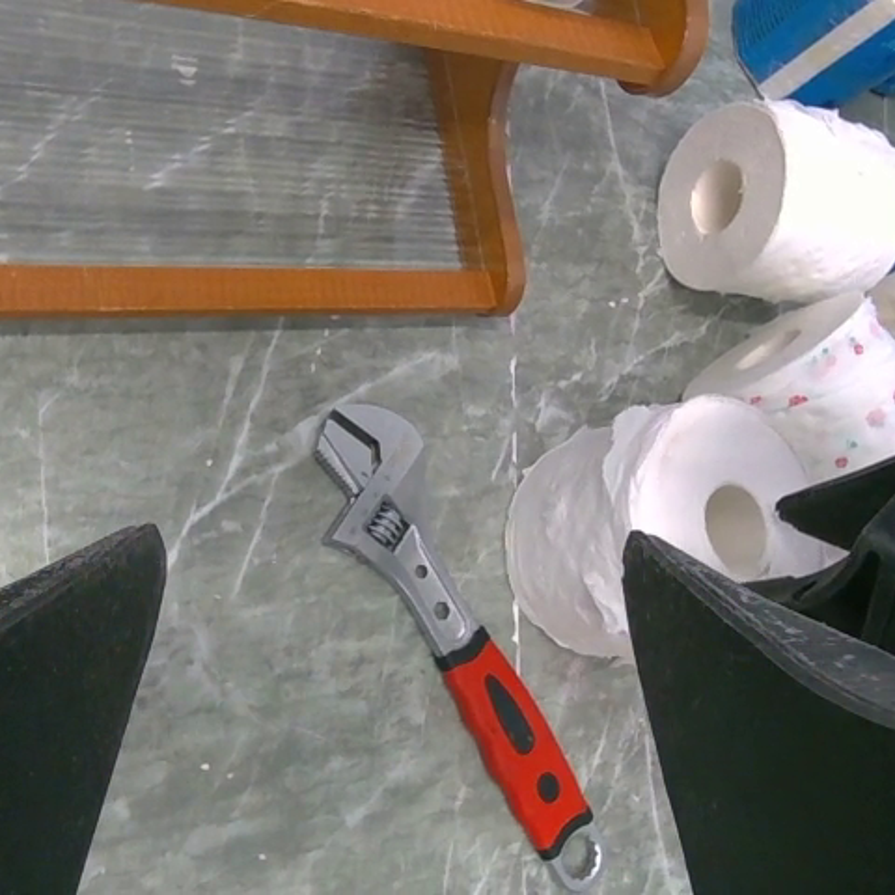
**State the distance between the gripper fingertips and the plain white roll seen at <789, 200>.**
My estimate: 36.1 centimeters.

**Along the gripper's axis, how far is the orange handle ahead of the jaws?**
It's 6.2 centimeters.

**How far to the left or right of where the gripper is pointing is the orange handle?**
Looks like 4.0 centimeters to the right.

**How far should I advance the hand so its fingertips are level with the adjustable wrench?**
About 15.5 centimeters along the axis.

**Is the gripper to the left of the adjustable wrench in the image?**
no

